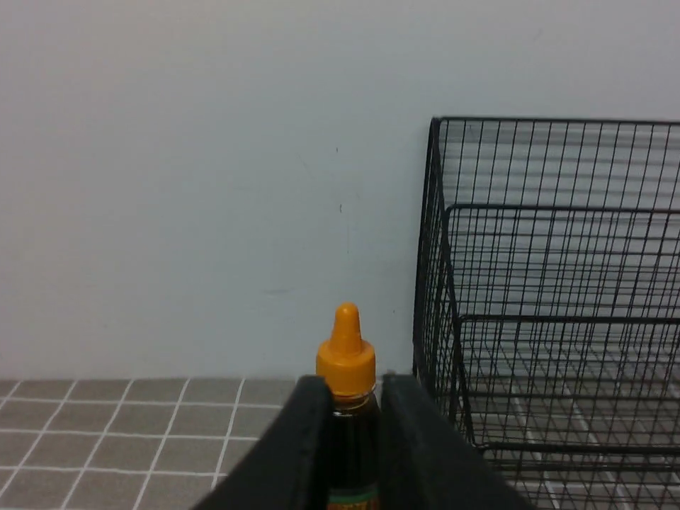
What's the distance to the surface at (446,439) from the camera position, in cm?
9.0cm

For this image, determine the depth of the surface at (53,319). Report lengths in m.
0.545m

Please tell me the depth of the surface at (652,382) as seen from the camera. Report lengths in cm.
57.2cm

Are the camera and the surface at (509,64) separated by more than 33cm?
Yes

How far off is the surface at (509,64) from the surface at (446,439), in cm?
45.1cm

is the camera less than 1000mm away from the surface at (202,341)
Yes

